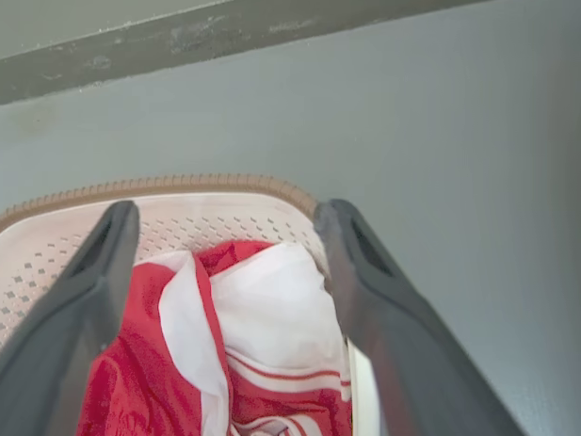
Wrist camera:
Query: I need the actual distance from the raised grey step located at (223, 19) to pixel (20, 83), not the on-screen one.
Result: 27.5cm.
Query: Tell me the distance between the camera and the raised grey step located at (223, 19).
Result: 44.8cm.
Query: How big is the depth gap between pixel (20, 83) and pixel (401, 421)?
Result: 43.9cm.
Query: How far is pixel (184, 64) to pixel (401, 421)?
Result: 49.5cm.
